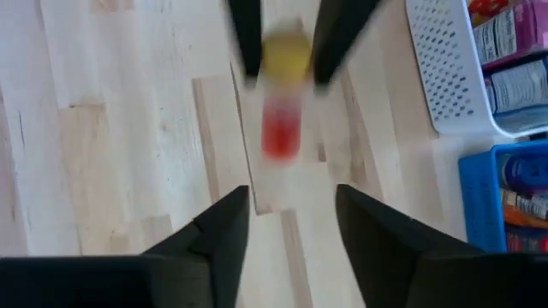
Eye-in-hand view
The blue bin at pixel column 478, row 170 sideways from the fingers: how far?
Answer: Probably 21.4 cm to the right.
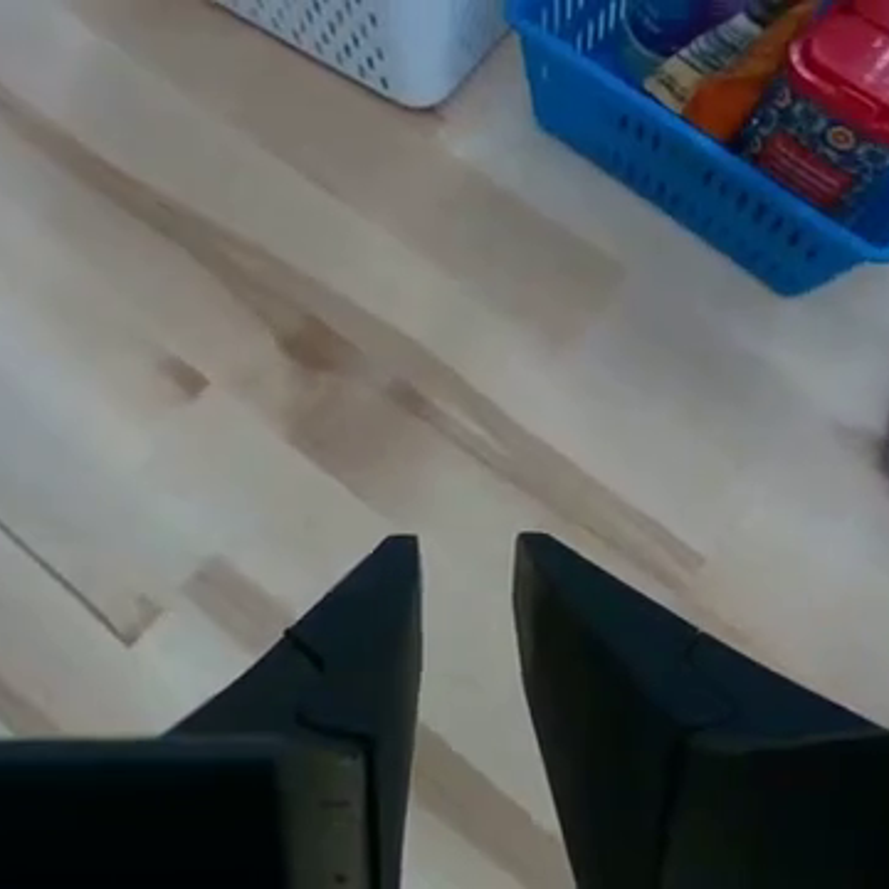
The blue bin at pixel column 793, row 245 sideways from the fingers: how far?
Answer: Probably 11.7 cm to the right.
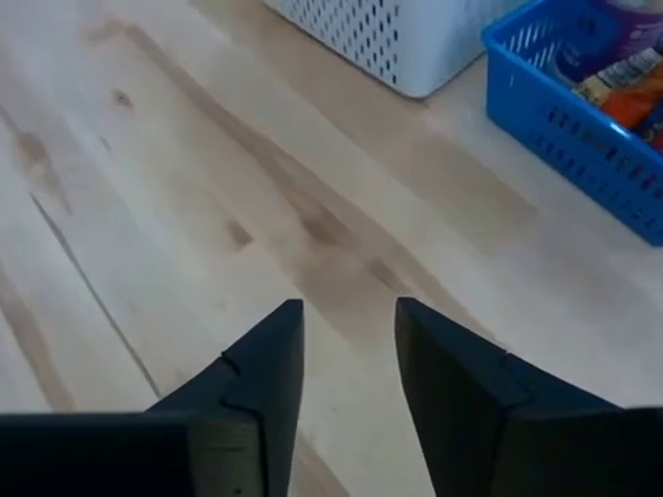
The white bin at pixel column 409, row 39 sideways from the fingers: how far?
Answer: Probably 4.1 cm to the right.
